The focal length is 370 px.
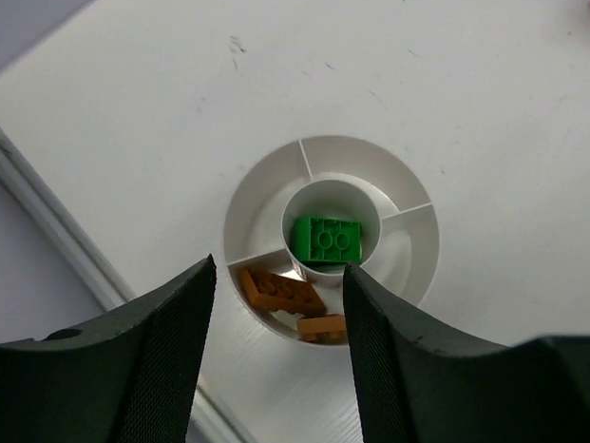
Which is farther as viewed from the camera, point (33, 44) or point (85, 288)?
point (33, 44)

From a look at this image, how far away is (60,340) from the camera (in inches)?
2.74

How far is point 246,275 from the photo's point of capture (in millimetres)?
259

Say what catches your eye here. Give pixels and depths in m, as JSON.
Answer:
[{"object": "green brick", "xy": [327, 238], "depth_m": 0.275}, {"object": "raised rail", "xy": [47, 217], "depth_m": 0.382}, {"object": "tub", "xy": [278, 276], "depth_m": 0.269}]

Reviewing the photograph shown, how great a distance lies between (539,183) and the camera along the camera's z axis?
13.74 inches

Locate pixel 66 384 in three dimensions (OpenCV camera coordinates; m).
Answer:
(-0.034, 0.024, 0.054)

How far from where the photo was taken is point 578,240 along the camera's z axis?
33.5 centimetres

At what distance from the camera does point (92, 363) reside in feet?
0.198

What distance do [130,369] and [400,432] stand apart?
56 millimetres

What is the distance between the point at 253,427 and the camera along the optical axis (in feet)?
1.025

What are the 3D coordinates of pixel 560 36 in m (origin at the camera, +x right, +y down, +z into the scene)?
(0.275, -0.192, 0.385)

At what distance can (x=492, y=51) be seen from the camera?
15.16 inches

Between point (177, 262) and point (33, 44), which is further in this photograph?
point (33, 44)

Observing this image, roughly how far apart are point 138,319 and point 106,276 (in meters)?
0.316

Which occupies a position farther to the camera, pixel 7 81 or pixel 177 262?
pixel 7 81

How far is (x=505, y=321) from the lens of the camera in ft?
1.055

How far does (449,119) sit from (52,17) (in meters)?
0.450

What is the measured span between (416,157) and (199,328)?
0.975ft
